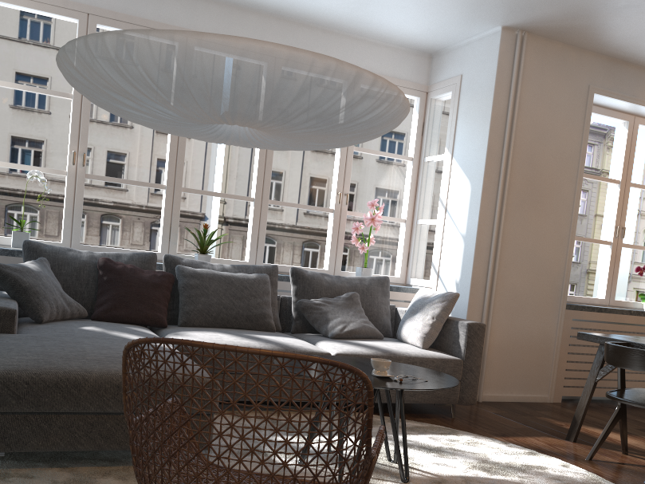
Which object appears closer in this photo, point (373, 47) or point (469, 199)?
point (469, 199)

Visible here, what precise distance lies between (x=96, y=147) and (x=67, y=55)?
192 ft

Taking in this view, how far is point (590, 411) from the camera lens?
5411mm

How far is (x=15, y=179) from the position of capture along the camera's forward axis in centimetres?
5745

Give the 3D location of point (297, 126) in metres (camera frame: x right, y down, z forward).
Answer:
(-0.10, -0.45, 2.83)

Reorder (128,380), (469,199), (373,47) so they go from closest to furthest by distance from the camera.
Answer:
(128,380)
(469,199)
(373,47)

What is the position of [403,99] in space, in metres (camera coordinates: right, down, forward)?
(0.32, -0.56, 2.86)

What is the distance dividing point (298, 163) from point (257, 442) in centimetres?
5289

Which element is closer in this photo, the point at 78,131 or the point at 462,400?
the point at 462,400

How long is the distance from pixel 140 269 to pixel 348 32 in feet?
8.70

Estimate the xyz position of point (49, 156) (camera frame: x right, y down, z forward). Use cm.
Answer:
(-2178, -673, 5779)

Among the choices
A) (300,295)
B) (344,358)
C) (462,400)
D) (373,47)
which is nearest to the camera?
(344,358)

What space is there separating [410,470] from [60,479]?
1538 millimetres

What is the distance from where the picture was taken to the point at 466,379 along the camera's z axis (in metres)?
4.61

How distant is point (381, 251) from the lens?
180 ft

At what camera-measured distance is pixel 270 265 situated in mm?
5081

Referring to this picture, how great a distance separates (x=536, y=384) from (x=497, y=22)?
2.77 meters

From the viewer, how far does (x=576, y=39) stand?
5.43 metres

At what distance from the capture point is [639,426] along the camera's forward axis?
4983 mm

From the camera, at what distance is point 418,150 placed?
6.18 meters

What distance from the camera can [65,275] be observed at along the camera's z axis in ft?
14.4

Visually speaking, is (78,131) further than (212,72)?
Yes

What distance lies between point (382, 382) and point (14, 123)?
6080cm
